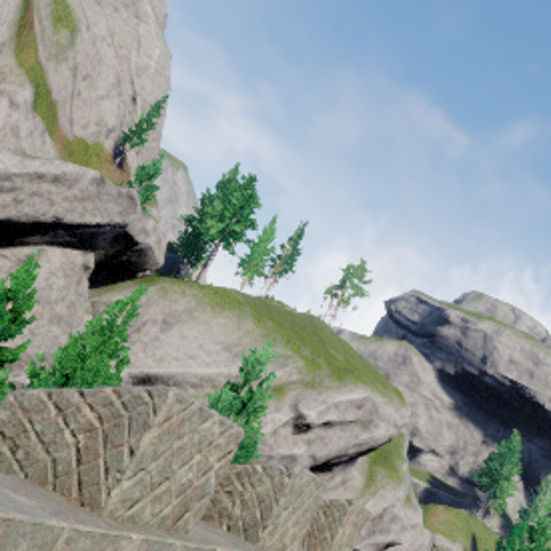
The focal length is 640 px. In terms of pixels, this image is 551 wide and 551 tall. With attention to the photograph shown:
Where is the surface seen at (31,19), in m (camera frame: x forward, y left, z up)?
(66.86, 21.12, 22.60)

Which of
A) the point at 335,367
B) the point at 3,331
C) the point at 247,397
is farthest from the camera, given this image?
the point at 335,367

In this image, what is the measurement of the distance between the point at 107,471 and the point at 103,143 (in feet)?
238

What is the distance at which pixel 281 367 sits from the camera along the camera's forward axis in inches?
1874

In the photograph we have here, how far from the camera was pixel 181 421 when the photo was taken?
483 centimetres

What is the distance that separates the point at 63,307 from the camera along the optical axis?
43.5 m

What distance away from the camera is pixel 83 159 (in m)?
70.7

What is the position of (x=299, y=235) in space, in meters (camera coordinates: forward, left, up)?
(77.47, -3.38, 4.35)

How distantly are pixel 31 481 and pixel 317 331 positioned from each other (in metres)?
54.6

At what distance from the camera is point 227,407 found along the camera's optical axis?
1211 cm

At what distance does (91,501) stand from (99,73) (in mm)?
77847

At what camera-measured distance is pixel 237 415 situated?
12.5 metres

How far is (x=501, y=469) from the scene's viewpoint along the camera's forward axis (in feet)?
239

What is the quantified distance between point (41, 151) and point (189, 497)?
204 ft

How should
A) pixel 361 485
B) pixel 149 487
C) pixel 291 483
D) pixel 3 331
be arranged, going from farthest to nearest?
pixel 361 485
pixel 3 331
pixel 291 483
pixel 149 487

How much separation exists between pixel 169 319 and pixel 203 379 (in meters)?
4.89

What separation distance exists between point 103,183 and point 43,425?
4059 cm

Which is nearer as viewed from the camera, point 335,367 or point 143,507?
point 143,507

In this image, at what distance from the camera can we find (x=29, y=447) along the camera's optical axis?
15.8 feet

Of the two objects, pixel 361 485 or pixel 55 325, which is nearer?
pixel 55 325

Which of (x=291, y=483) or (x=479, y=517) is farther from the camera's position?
(x=479, y=517)

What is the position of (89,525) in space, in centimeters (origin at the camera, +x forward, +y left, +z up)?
(392, 107, -150)

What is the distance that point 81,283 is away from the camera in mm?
45243
